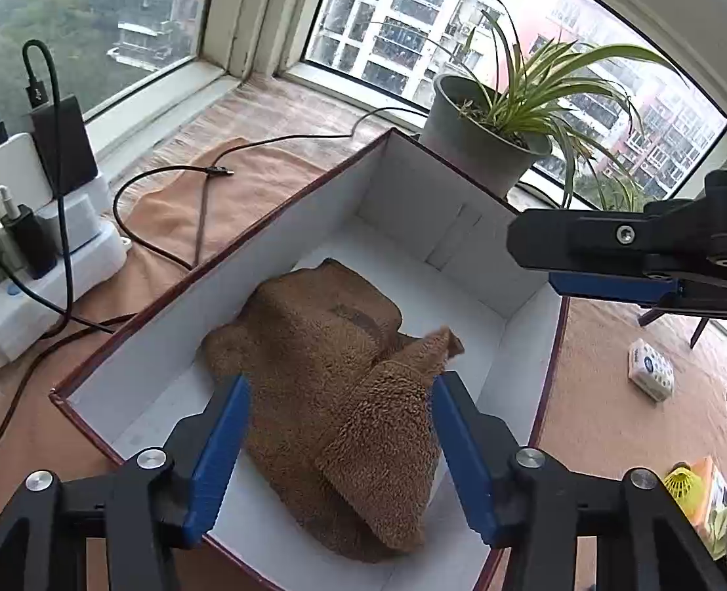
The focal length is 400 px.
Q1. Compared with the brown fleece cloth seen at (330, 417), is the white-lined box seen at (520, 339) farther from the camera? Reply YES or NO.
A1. YES

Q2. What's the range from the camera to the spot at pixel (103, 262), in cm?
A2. ~23.3 cm

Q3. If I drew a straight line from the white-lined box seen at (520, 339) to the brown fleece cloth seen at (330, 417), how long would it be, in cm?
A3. ~18.0 cm

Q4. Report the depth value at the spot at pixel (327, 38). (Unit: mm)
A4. ~501 mm

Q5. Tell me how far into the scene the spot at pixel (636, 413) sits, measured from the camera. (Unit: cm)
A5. ~37.5 cm

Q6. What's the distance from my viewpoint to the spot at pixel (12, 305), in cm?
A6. ~17.6 cm

